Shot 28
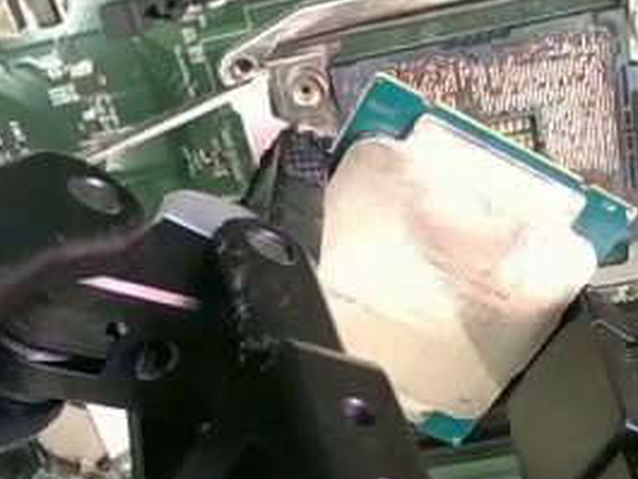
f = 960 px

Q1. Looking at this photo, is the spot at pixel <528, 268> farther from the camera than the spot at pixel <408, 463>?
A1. yes

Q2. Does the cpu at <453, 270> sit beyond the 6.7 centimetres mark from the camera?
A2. yes

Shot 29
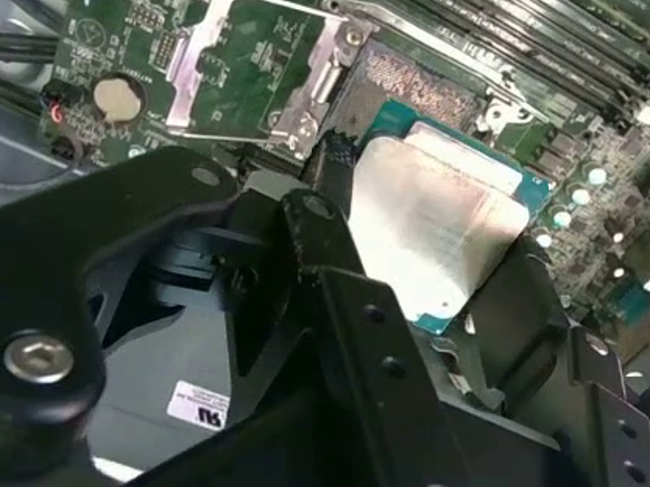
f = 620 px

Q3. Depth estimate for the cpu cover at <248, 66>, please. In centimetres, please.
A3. approximately 27.0 centimetres

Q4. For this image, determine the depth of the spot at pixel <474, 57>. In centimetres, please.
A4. approximately 25.6 centimetres

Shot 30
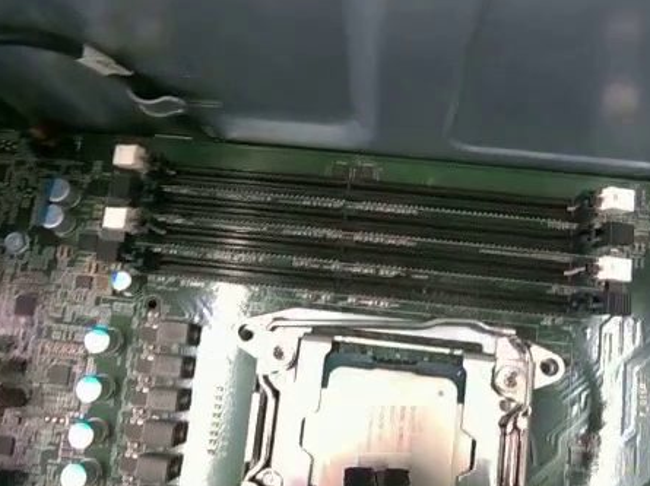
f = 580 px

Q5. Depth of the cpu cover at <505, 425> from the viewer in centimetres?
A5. approximately 16.6 centimetres

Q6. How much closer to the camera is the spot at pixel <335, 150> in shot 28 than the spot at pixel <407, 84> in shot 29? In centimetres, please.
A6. 12.6 centimetres

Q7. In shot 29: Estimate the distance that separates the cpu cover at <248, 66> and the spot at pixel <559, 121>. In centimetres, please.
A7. approximately 13.9 centimetres

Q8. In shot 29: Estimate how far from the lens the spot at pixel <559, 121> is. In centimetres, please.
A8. approximately 26.9 centimetres

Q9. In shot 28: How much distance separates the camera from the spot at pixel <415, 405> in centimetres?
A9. approximately 15.6 centimetres

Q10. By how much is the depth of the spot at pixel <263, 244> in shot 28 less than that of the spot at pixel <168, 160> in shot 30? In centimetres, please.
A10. 8.0 centimetres

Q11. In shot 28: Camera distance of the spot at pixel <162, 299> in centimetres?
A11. approximately 10.4 centimetres

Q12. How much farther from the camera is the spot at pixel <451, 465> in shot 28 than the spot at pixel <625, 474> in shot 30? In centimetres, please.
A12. 7.7 centimetres

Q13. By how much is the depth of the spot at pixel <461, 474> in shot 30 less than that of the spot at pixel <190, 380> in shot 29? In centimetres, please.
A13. 7.4 centimetres

